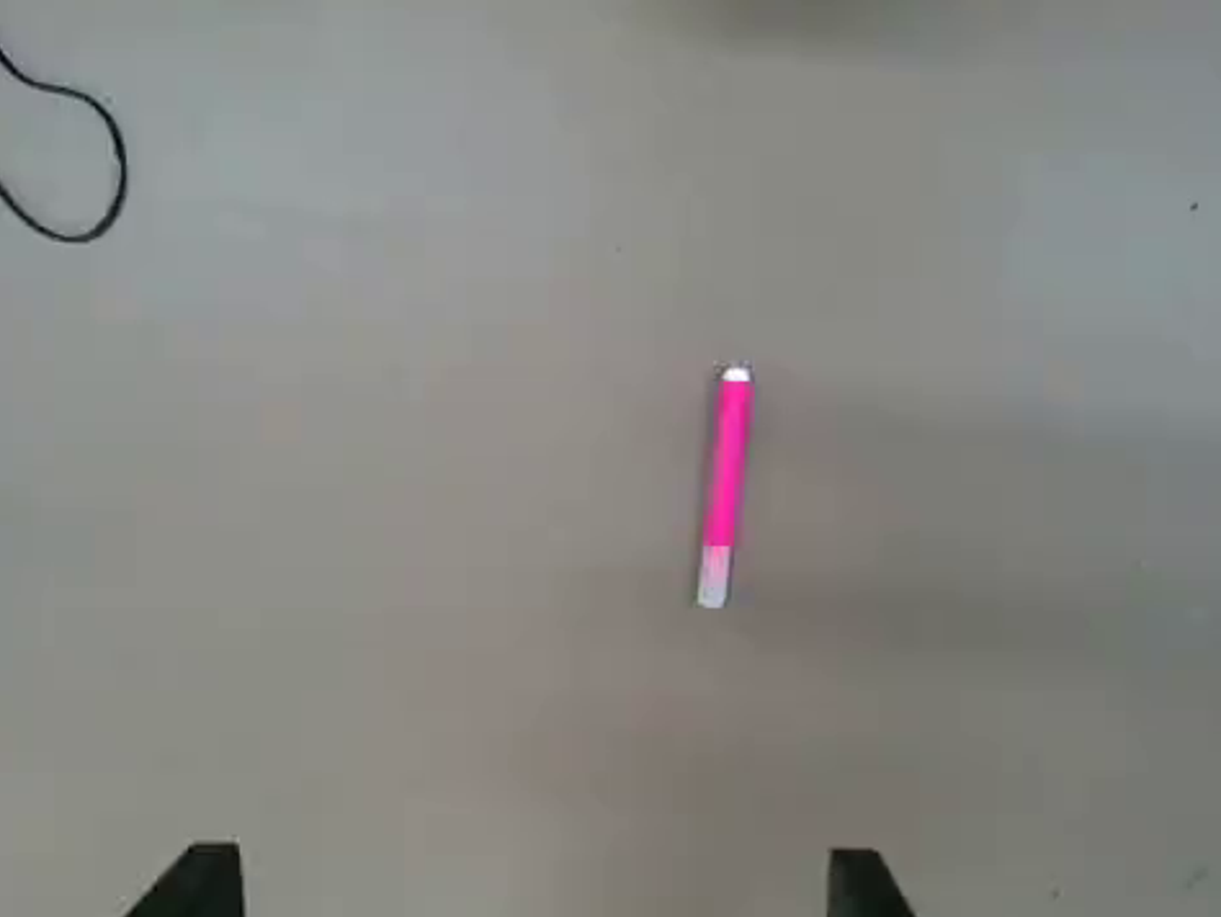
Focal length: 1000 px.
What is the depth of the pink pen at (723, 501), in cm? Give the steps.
Real span ≈ 13.5 cm
Endpoints: (711, 609), (739, 366)
Apparent span = √((739 - 711)² + (609 - 366)²) = 245 px
Depth = focal length · real span / apparent span = 1000 · 13.5 / 245 = 55.1 cm
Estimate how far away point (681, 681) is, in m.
0.58
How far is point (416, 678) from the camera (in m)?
0.59
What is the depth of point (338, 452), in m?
0.56
